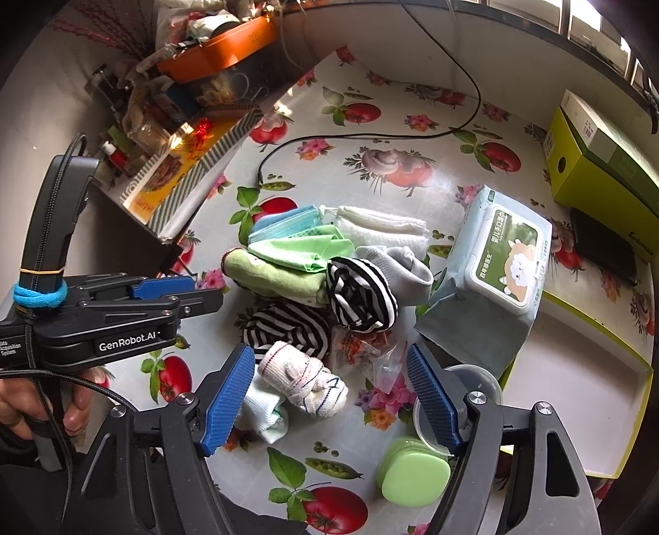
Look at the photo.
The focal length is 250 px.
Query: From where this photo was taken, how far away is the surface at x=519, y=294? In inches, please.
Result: Its depth is about 6.2 in.
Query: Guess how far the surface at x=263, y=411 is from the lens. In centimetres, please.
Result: 19.1 cm or so.
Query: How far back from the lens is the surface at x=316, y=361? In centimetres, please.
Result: Depth: 21.3 cm.
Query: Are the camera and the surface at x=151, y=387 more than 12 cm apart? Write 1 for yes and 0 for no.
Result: 1
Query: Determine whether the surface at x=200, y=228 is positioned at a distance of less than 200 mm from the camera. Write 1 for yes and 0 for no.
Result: 0
